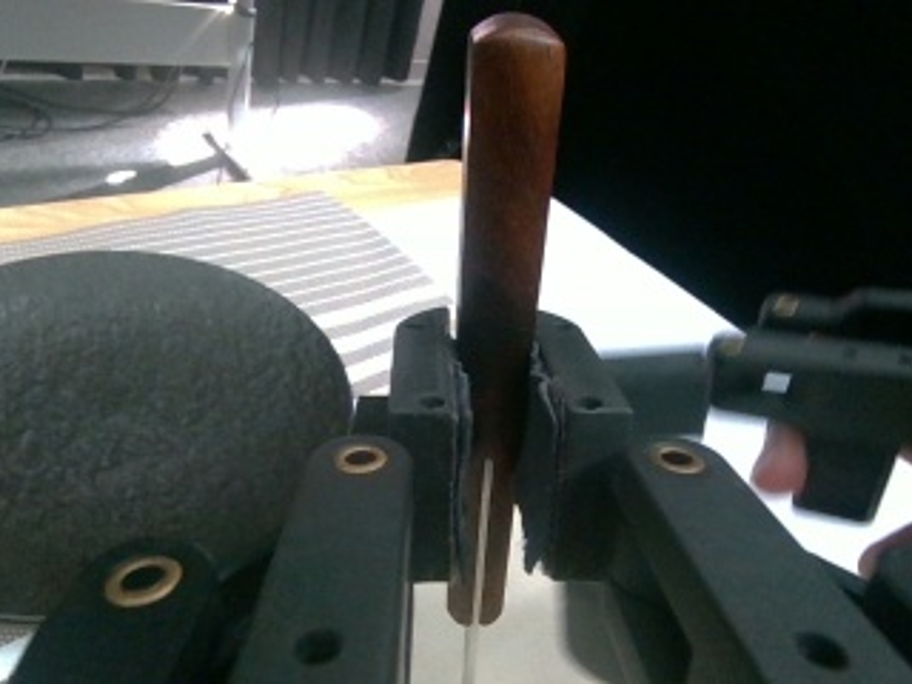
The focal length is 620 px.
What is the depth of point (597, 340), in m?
0.438
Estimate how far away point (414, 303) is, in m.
0.415
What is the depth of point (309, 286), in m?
0.400
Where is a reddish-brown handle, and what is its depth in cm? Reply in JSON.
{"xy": [514, 52], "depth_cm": 7.5}
